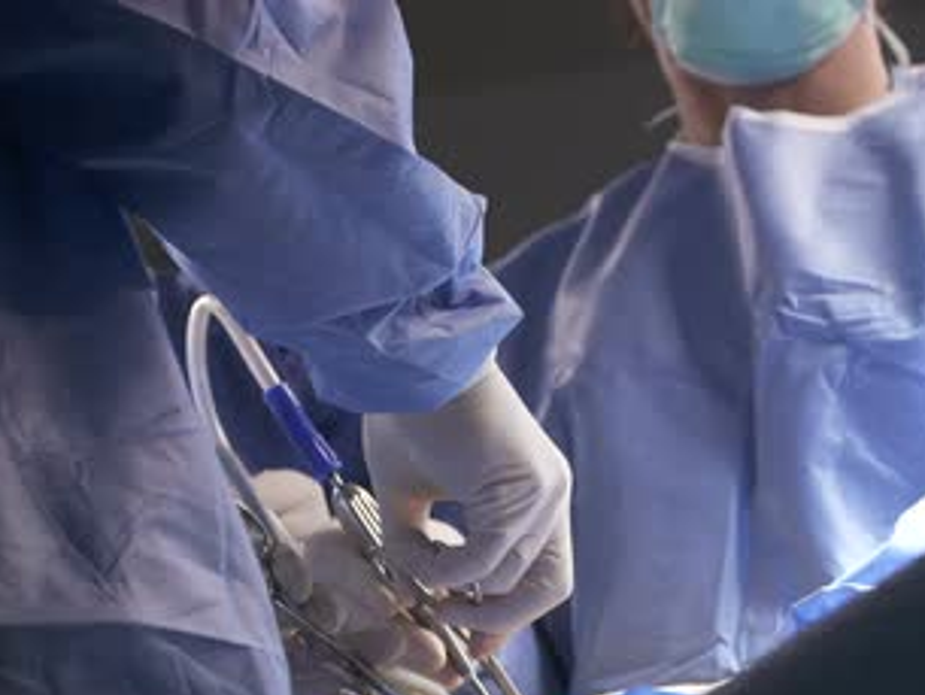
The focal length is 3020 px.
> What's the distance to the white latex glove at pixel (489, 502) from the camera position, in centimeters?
149.5 cm
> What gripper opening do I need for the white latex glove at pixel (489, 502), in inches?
3.8 in
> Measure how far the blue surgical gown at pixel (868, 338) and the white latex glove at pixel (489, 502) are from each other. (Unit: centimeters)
47.9 cm
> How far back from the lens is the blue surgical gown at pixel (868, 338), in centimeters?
191.1 cm
